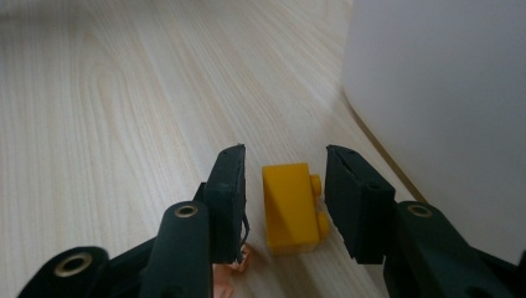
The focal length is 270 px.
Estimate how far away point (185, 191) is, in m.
0.143
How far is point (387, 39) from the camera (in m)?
0.099
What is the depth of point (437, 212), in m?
0.067
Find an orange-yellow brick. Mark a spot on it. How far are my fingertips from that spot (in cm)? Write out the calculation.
Where the fingertips would meet: at (283, 164), depth ≈ 11.2 cm
Orange-yellow brick: at (297, 225), depth ≈ 9.9 cm
Forward = object depth − fingertip depth = 9.9 − 11.2 = -1.3 cm
Right of the fingertips ≈ 0.4 cm
Down from the fingertips ≈ 2.1 cm
Total distance = √(forward² + right² + down²) = √((-1.3)² + 0.4² + 2.1²) = 2.5 cm
